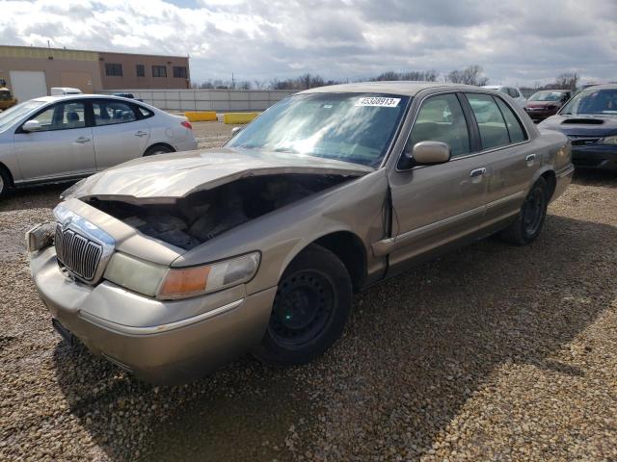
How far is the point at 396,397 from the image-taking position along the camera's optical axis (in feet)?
8.34

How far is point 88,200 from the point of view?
2902 millimetres

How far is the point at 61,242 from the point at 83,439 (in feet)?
3.61

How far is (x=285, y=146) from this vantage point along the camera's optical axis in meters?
3.55

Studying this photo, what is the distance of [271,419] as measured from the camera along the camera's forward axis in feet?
7.85

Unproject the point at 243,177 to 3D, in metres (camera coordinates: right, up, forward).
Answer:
(-0.35, 0.29, 2.45)

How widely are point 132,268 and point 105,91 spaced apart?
42.6m

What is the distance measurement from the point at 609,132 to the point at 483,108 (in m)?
5.09

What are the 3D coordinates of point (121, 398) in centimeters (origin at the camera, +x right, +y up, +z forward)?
(-103, -93, 251)

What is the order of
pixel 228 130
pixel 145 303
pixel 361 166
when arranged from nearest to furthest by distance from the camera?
1. pixel 145 303
2. pixel 361 166
3. pixel 228 130

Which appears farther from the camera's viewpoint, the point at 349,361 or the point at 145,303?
the point at 349,361

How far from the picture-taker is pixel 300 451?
7.16 feet

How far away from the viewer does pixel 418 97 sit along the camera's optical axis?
137 inches

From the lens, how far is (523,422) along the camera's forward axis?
2.36 m

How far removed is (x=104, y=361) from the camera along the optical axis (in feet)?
8.50

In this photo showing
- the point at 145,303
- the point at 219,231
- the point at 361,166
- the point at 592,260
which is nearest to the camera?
the point at 145,303

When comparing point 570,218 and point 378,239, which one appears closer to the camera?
point 378,239

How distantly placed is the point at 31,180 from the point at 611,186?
940 cm

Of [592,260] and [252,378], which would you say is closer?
[252,378]

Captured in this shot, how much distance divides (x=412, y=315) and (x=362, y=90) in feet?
6.04

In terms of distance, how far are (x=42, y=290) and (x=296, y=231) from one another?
147 centimetres

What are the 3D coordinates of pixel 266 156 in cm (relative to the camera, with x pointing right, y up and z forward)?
(-30, 54, 328)

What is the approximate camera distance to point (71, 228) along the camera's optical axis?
2.58 m
